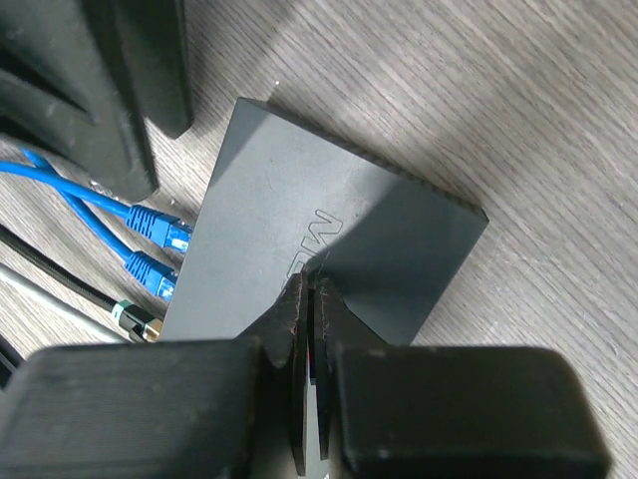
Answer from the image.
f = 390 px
Q1. How do pixel (156,170) and pixel (428,336) compare, which is closer to the camera?
A1. The closer one is pixel (156,170).

Q2. Estimate the true distance between pixel (156,170) and pixel (474,240). Report lengths in m.
A2. That's roughly 0.113 m.

Q3. What distance separates pixel (474,240) from the camera? Report lengths in m.
A3. It's about 0.131 m away.

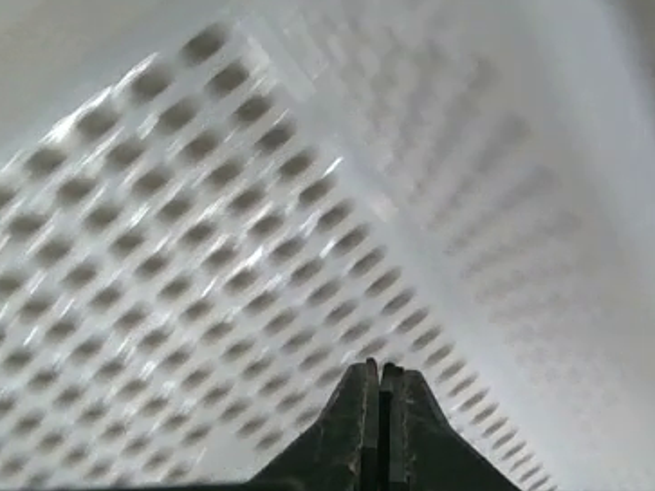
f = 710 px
Q4. How do pixel (53,107) and pixel (258,354) compare, which is closer to the camera?
A4. The closer one is pixel (53,107).

Q5. Estimate the true distance between pixel (372,195) and pixel (53,107). Report lengths in m.
A5. That's roughly 0.087 m.

Q6. What distance separates pixel (98,253) from the camera? Report lengths in m.
A6. It's about 0.203 m away.

